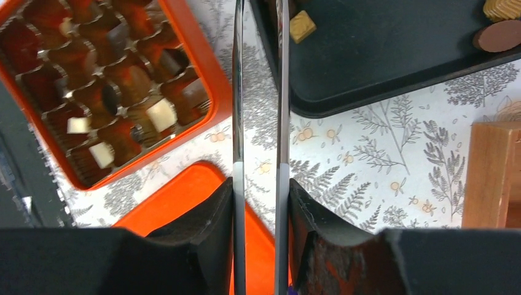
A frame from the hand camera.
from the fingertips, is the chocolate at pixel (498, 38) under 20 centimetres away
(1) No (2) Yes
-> (1)
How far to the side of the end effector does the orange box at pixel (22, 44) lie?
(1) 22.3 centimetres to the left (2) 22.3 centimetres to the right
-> (1)
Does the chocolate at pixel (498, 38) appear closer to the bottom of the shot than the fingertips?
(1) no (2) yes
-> (1)
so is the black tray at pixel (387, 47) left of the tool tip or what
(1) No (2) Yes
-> (1)
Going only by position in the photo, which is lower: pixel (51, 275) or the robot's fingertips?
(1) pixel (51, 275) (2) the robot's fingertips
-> (1)
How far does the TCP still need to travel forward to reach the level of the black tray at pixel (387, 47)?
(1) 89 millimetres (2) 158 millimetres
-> (2)
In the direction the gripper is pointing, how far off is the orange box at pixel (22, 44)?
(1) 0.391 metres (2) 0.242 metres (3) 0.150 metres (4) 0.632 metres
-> (3)
